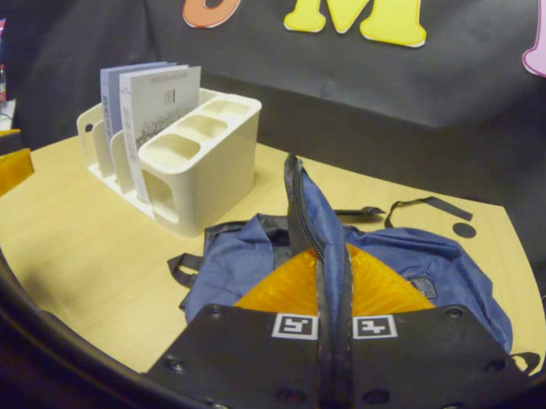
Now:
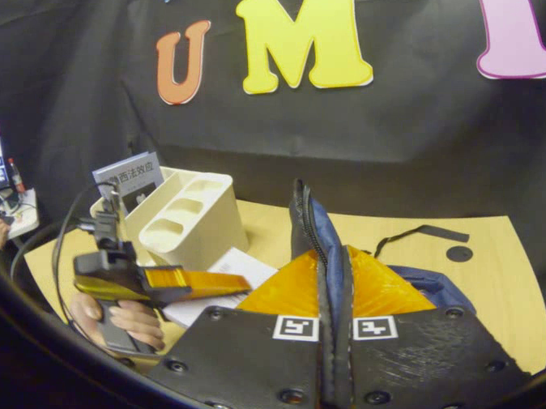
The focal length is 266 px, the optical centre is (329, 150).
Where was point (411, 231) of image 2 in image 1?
[421, 200]
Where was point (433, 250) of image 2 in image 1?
[441, 222]
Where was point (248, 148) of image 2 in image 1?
[271, 82]
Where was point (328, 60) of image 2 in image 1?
[384, 15]
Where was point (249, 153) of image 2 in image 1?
[271, 87]
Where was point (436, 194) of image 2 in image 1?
[449, 167]
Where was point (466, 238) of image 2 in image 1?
[469, 217]
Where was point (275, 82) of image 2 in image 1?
[321, 23]
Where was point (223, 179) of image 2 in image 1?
[250, 103]
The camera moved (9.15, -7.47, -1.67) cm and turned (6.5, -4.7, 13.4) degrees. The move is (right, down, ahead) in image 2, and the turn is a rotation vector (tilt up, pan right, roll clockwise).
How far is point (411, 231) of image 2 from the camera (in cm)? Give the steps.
Same point in image 1: (421, 200)
Lens distortion: too large to triangulate
Depth by eye ≈ 55.7 cm
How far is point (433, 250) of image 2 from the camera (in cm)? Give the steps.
Same point in image 1: (441, 222)
Lens distortion: too large to triangulate
Depth by eye ≈ 47.9 cm
